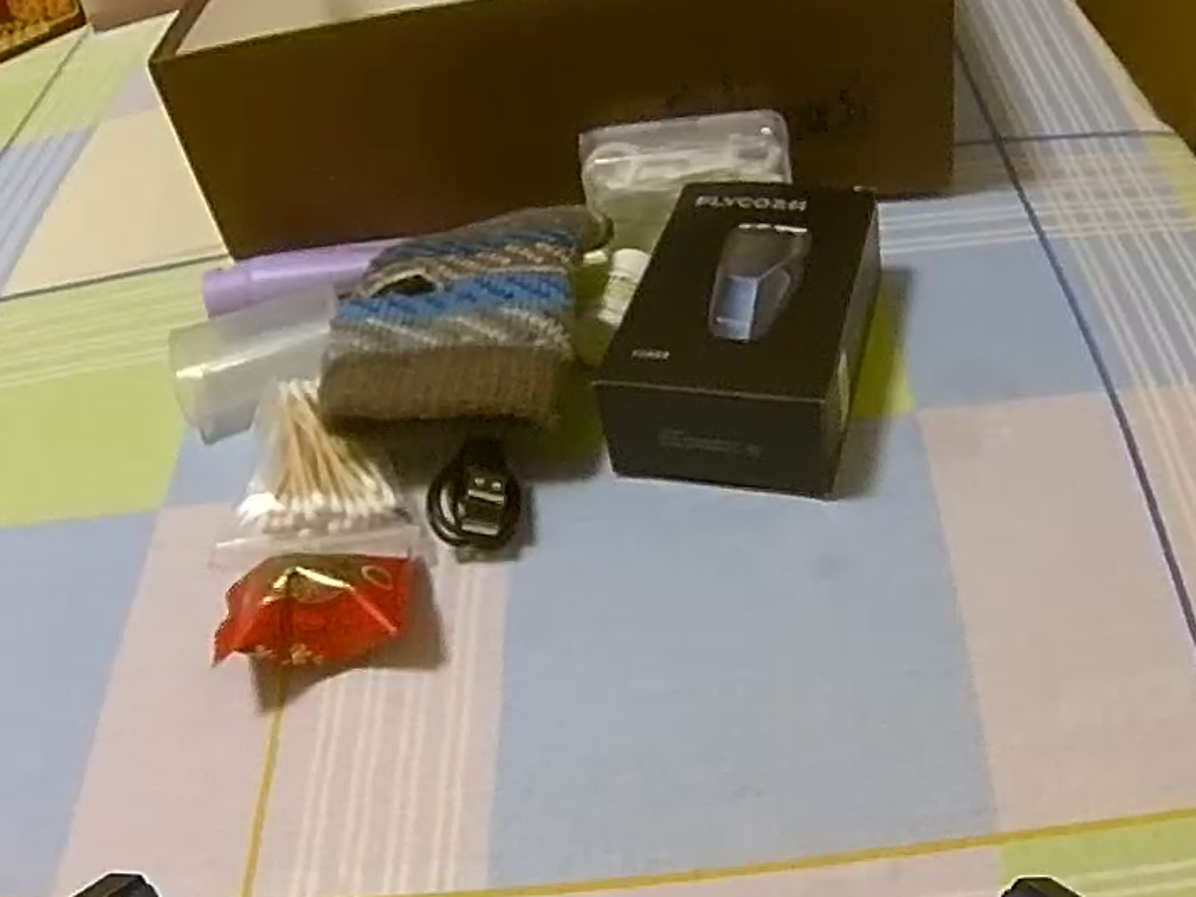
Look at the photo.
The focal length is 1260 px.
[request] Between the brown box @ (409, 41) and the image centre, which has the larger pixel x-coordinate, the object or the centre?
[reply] the centre
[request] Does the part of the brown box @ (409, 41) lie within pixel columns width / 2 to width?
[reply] no
